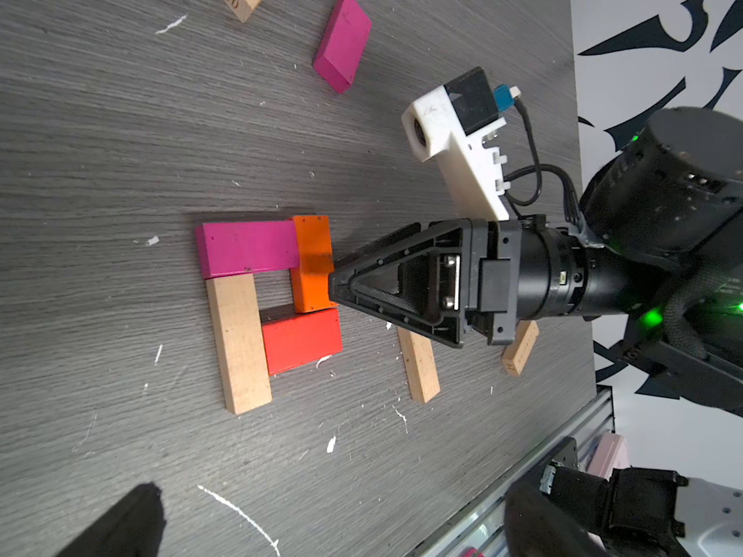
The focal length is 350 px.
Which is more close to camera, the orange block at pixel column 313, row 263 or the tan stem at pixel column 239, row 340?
tan stem
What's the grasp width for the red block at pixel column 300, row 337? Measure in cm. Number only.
3
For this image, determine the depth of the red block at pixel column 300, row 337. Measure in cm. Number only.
23
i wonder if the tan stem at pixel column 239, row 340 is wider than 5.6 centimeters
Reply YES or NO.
NO
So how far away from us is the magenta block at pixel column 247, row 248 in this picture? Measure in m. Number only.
0.21
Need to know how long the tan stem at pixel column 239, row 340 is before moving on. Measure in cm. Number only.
7
